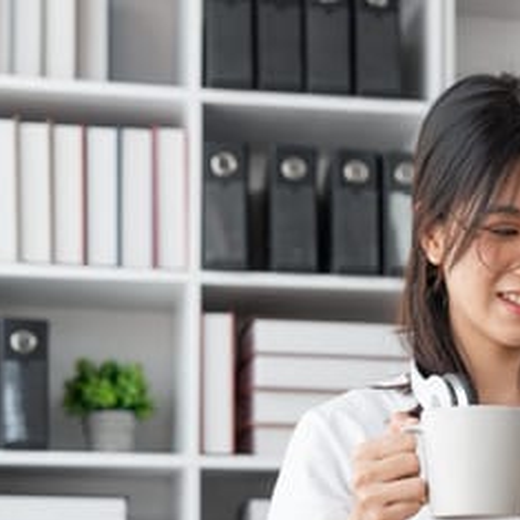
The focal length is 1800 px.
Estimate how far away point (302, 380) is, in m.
3.229
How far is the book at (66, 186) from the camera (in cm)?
316.0
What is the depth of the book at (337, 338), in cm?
324.0
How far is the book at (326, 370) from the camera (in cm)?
323.6
